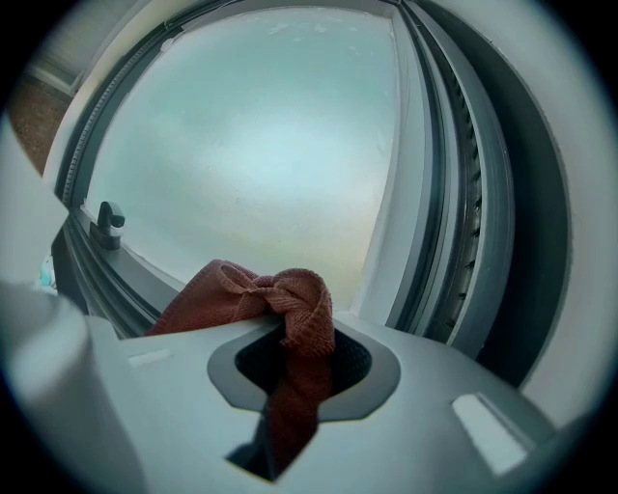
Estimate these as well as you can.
<question>Estimate the distance that separates the spot at x=198, y=261 and the spot at x=177, y=230. Use metres.</question>
<answer>Estimated: 0.046 m.</answer>
<question>Which is the closer of the two, the cloth at x=291, y=318 or the spot at x=368, y=231?</question>
<answer>The cloth at x=291, y=318, it seems.</answer>
<question>From where the camera sits, does the spot at x=198, y=261 lie nearer than the spot at x=431, y=201?</question>
<answer>No.</answer>
<question>What's the straight distance from the spot at x=271, y=189 over to the cloth at x=291, y=318, in metres?</question>
<answer>I'd say 0.106 m.</answer>
